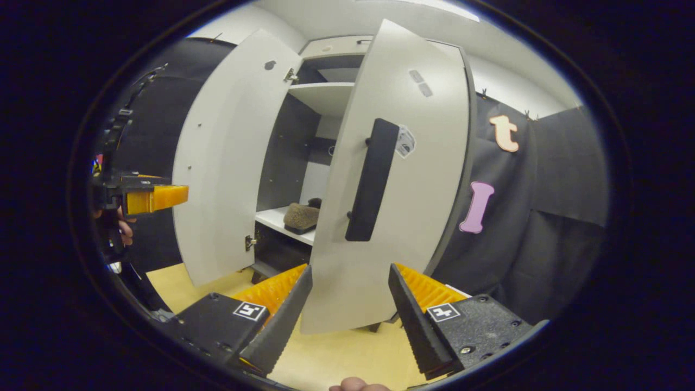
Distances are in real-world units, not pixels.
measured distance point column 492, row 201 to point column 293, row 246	98.7cm
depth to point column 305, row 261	60.6cm
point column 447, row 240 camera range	30.7cm
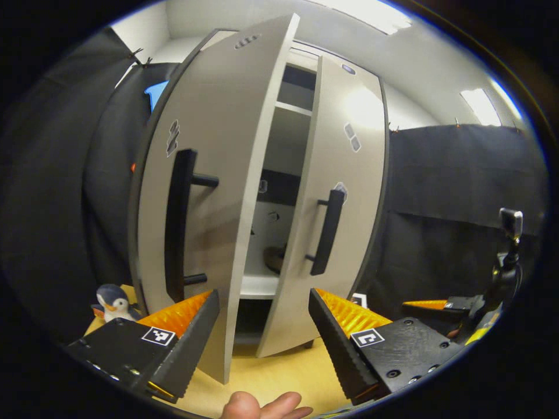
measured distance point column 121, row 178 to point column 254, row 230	74.7cm
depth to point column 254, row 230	63.9cm
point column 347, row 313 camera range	9.7cm
